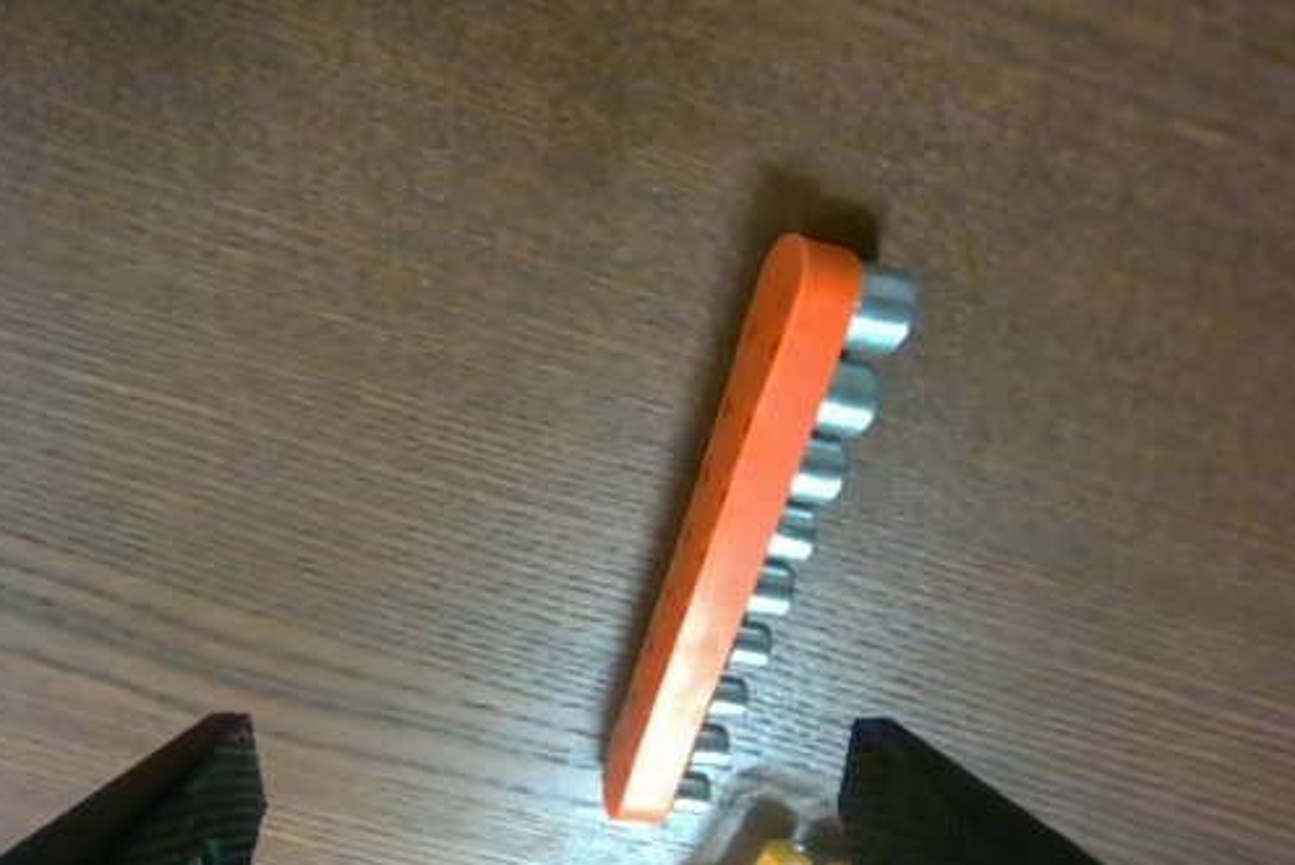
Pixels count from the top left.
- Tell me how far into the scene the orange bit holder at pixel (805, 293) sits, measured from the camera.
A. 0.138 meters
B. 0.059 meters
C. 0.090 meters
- A.
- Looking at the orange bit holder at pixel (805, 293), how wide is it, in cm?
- 1.6 centimeters
